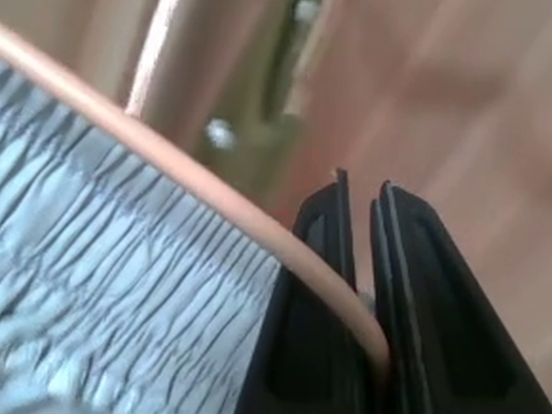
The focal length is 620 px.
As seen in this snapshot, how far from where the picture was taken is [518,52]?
629 millimetres

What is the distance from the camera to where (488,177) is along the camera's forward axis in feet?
2.358

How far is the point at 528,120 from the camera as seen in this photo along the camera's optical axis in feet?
2.183

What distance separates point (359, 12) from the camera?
0.667 meters

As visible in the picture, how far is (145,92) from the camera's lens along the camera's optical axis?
828 mm

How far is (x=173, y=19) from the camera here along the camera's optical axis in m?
0.744

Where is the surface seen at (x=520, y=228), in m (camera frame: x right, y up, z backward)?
(0.299, -0.027, -0.739)

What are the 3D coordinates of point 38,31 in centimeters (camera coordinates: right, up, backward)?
(-28.6, 21.2, -77.9)

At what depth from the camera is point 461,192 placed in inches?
29.22

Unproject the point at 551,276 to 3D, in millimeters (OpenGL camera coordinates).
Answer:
(348, -88, -759)

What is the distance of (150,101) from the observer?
2.719ft

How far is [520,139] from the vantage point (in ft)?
2.228
